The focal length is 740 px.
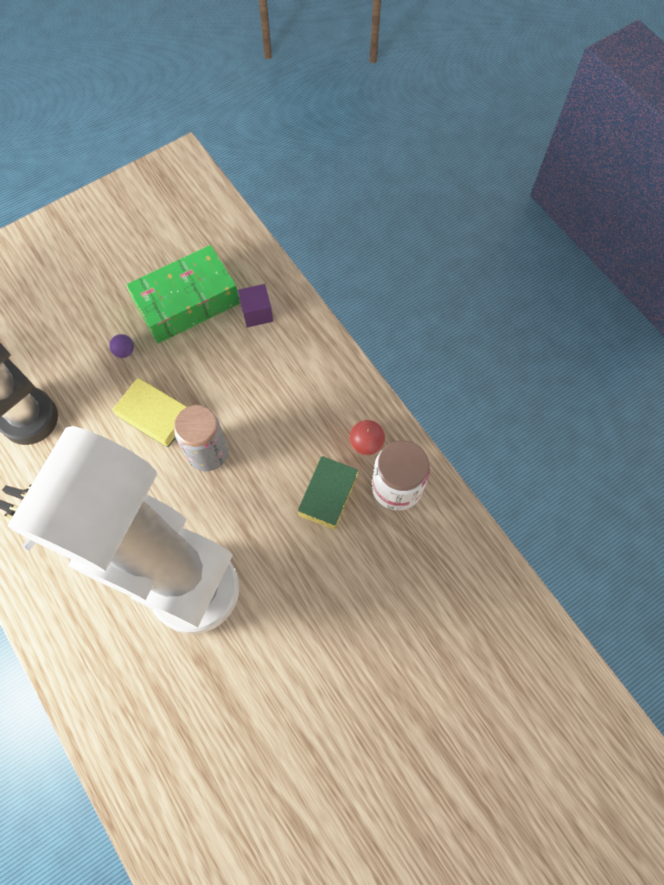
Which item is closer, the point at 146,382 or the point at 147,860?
the point at 147,860

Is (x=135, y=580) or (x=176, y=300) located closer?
(x=135, y=580)

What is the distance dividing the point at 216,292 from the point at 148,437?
0.929 ft

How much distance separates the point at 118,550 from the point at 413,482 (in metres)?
0.480

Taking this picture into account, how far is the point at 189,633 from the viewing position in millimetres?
1143

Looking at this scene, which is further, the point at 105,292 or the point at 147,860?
the point at 105,292

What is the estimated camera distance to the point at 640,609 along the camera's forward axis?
1961 millimetres

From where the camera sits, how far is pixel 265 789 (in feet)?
3.540

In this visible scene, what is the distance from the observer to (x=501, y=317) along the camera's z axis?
228.0 cm

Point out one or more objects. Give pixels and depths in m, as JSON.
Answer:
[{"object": "block", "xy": [256, 305], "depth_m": 1.313}, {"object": "box", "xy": [184, 293], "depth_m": 1.308}]

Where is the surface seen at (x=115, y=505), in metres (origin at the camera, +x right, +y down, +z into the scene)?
(-0.217, 0.063, 0.740)

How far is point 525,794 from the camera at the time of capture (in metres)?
1.077

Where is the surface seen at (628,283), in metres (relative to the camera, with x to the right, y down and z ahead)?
(0.909, -0.486, 2.258)

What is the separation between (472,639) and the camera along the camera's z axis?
115.6cm

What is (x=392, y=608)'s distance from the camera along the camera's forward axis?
117.3cm

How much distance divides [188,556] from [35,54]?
96.73 inches

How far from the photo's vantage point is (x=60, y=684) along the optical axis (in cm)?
113.1

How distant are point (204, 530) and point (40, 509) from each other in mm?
514
